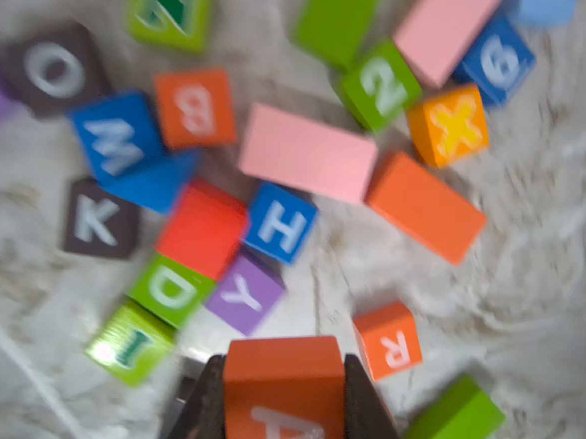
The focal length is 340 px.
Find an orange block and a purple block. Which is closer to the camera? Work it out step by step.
Orange block: at (282, 375), depth ≈ 7.7 cm
Purple block: at (249, 291), depth ≈ 16.2 cm
Comparison: 7.7 < 16.2
Answer: orange block
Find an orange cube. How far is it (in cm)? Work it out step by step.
Pixel: (195, 110)
Endpoints: (158, 113), (232, 104)
Span in pixels = √((232 - 158)² + (113 - 104)²) = 75 px
Real span ≈ 3.1 cm
Depth = focal length × real span / span in pixels = 340 × 3.1 / 75 = 14.1 cm
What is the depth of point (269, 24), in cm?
16.0
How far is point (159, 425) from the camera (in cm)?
18.3
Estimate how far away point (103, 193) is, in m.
0.147
